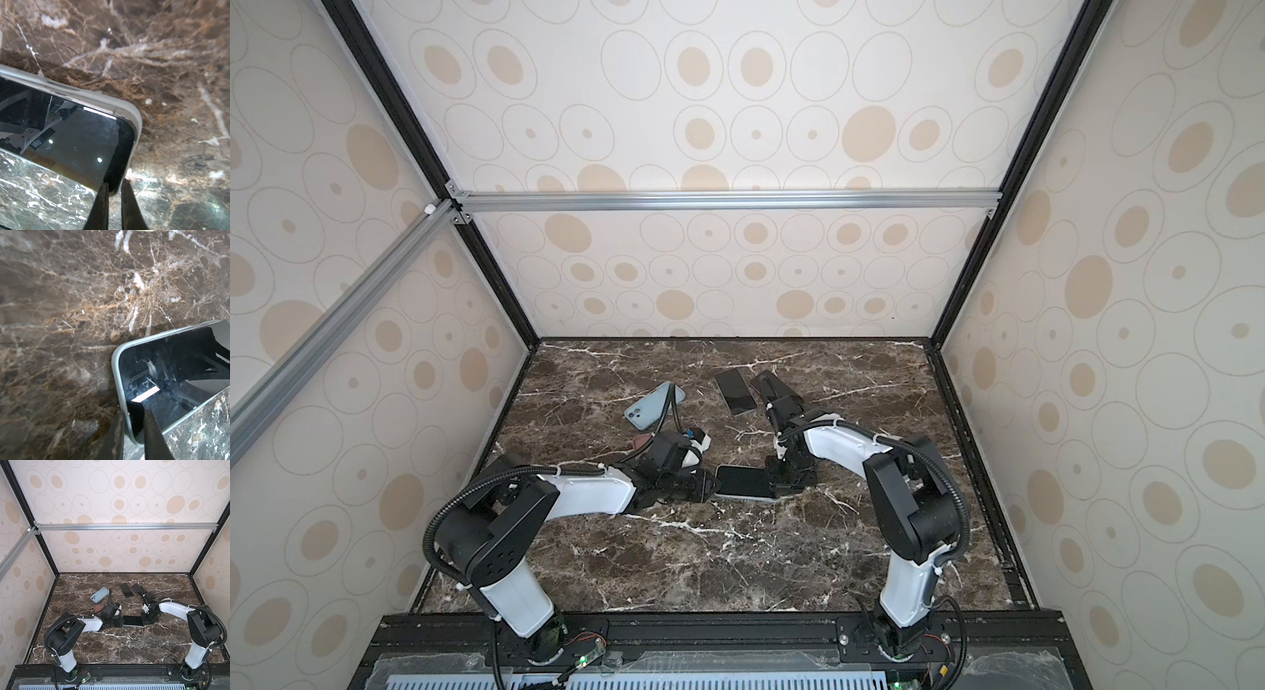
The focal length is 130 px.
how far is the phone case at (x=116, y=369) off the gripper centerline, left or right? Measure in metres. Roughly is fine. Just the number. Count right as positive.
-0.01

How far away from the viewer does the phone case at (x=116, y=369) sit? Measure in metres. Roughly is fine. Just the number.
0.09

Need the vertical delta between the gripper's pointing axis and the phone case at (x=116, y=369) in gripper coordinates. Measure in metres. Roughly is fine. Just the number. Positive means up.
0.03

